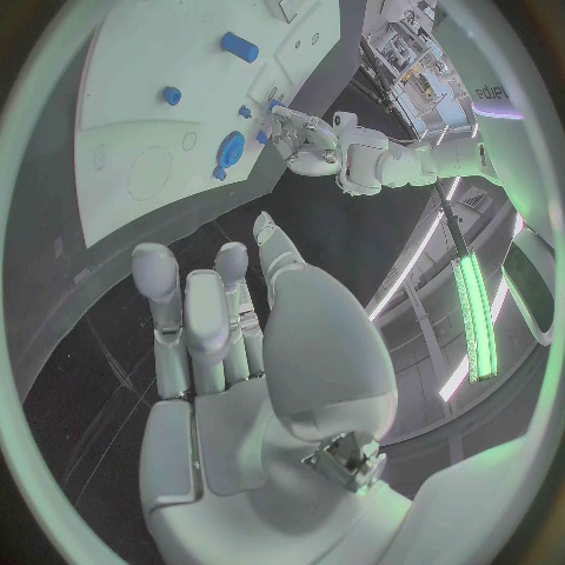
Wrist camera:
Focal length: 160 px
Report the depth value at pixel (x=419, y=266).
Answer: 1971 millimeters.
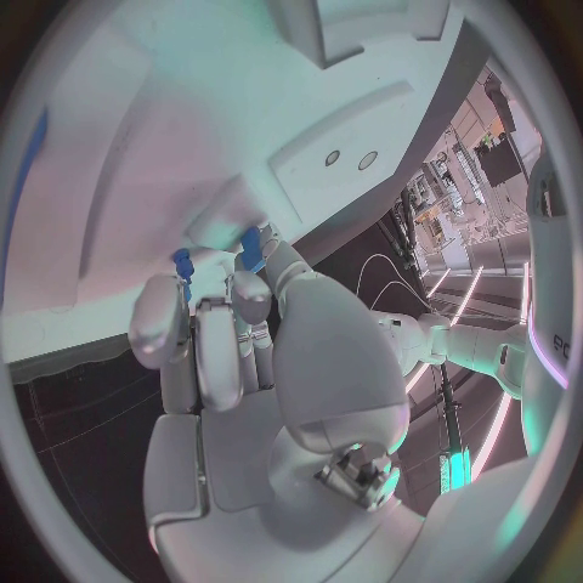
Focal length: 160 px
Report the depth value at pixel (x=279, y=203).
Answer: 130 millimeters.
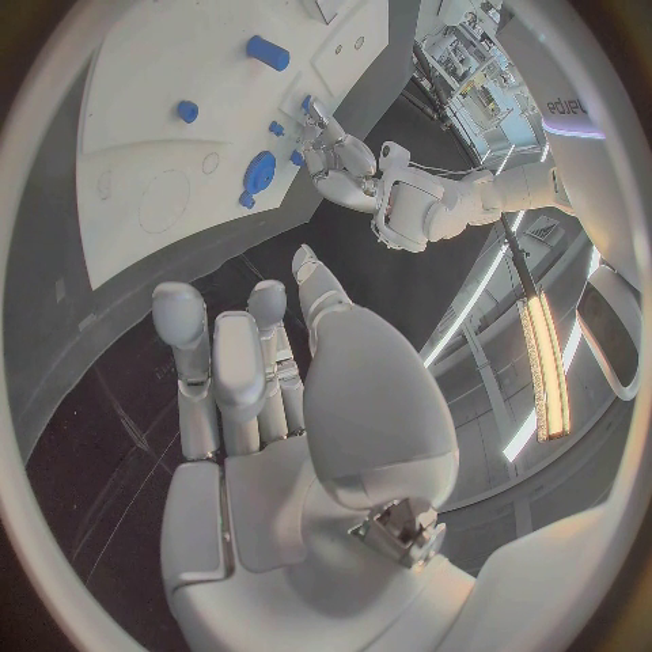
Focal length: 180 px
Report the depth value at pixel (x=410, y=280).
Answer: 1098 millimeters.
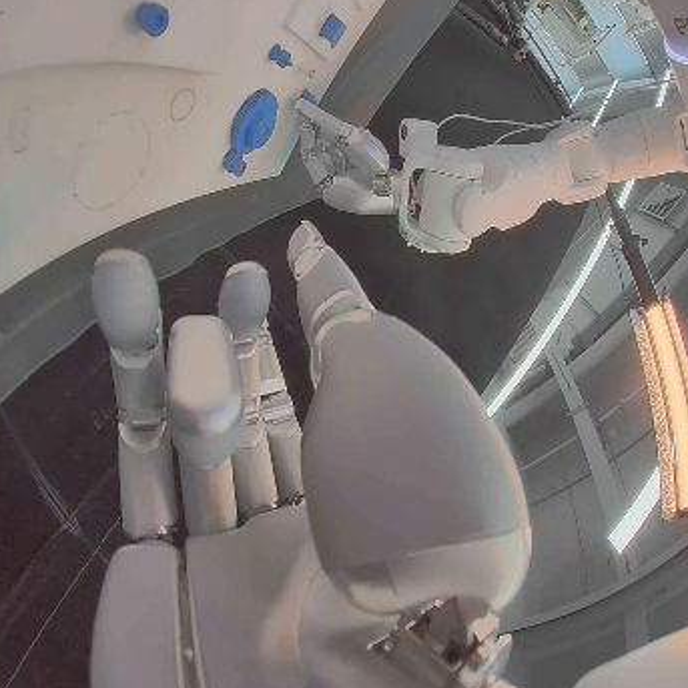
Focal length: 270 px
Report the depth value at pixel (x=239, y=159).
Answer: 253 millimeters.
